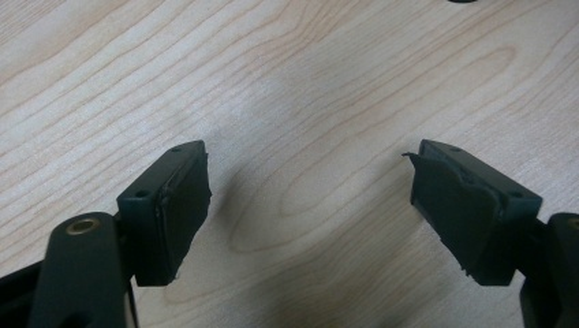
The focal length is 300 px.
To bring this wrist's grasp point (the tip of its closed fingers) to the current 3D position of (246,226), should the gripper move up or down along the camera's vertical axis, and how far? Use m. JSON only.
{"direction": "down", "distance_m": 0.021}

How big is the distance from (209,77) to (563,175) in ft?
0.444

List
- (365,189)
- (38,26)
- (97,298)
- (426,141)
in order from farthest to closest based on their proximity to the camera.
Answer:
(38,26) → (365,189) → (426,141) → (97,298)

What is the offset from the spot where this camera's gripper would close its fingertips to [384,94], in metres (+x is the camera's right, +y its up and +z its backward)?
(0.026, 0.028, -0.001)

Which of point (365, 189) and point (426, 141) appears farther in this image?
point (365, 189)

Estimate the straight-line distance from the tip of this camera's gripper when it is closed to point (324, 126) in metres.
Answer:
0.017

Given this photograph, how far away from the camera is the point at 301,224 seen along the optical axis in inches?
4.28

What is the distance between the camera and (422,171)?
8.5 centimetres

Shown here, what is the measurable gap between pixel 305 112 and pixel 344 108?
1.5 centimetres

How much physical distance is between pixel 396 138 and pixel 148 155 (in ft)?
0.317

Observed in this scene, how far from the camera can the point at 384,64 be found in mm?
115

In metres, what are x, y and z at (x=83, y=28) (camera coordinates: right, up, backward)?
(-0.090, 0.060, -0.129)

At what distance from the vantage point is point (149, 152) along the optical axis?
4.64 inches

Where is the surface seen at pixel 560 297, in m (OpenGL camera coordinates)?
(0.048, -0.023, -0.052)

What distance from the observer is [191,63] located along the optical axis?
0.400ft

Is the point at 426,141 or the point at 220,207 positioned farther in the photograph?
the point at 220,207

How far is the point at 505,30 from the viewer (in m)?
0.112

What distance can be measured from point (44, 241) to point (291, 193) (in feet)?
0.328

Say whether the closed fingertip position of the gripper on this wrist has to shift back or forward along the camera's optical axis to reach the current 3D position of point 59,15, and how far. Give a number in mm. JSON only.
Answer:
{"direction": "forward", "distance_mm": 19}

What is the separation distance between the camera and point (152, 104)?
0.121 m

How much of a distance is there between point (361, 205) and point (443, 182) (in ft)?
0.118

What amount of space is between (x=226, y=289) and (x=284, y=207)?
3.7cm

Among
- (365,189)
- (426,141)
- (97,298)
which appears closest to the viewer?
(97,298)

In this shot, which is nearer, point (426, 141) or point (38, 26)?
point (426, 141)

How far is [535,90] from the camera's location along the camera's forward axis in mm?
108

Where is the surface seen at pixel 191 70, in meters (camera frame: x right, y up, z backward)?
(-0.040, 0.039, -0.121)

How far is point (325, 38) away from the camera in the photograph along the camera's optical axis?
0.388ft
